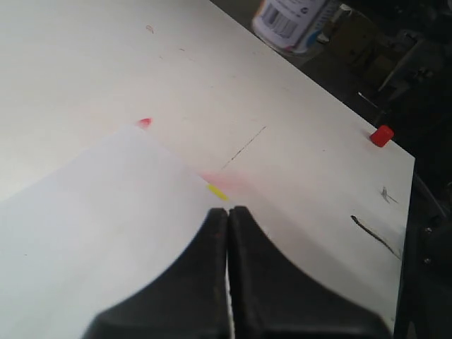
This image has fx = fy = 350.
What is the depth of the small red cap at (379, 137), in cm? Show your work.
True size ≈ 4.4 cm
Endpoints: (374, 143), (389, 128)
Size in the image = sqrt((389 - 374)^2 + (143 - 128)^2) = 21 px
Depth = focal length * true size / size in the image = 350 * 4.4 / 21 = 73.3 cm
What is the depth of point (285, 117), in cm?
65.3
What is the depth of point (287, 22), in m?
0.247
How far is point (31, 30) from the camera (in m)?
0.496
